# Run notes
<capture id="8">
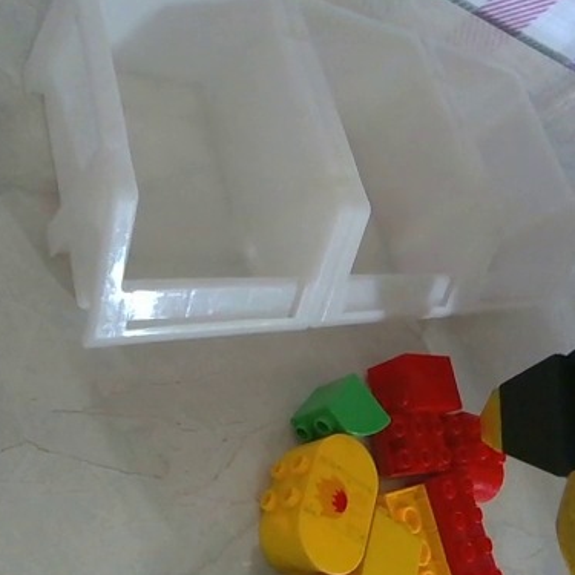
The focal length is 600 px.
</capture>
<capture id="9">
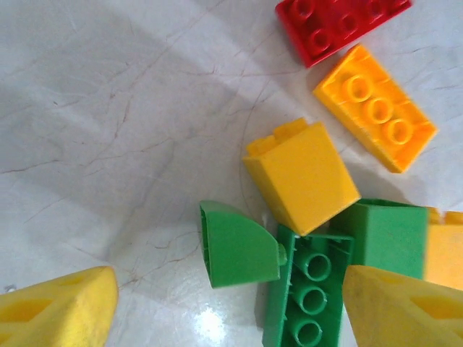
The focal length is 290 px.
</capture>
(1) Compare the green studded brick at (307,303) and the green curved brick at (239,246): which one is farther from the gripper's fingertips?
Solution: green studded brick
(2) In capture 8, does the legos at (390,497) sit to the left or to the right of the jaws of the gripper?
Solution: right
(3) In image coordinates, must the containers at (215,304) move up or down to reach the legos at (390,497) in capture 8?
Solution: down
